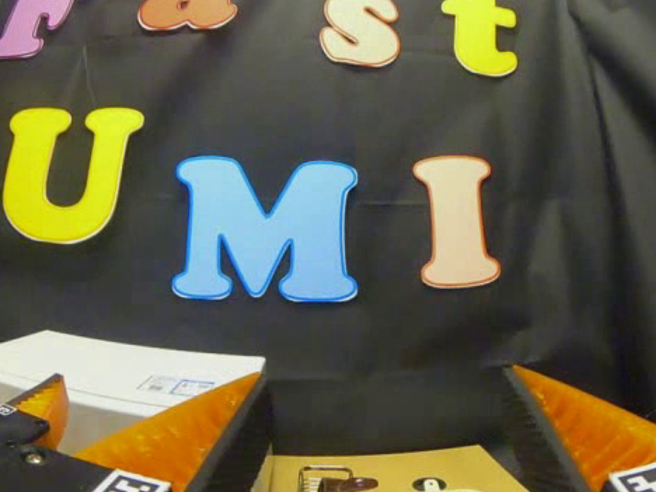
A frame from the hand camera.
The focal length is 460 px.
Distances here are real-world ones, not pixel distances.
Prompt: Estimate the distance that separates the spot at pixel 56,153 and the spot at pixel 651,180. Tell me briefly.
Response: Around 1226 mm.

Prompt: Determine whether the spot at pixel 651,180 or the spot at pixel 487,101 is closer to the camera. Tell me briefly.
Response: Closer: the spot at pixel 651,180

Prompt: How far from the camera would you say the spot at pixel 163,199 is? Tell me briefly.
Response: 830 mm.

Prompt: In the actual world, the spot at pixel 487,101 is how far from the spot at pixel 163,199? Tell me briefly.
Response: It comes to 746 mm.

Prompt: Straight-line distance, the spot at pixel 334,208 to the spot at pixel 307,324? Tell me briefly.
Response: Around 261 mm.

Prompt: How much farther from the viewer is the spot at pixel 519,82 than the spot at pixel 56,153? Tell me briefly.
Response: The spot at pixel 519,82 is 135 mm farther back.

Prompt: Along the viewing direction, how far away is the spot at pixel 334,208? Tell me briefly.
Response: The depth is 872 mm.

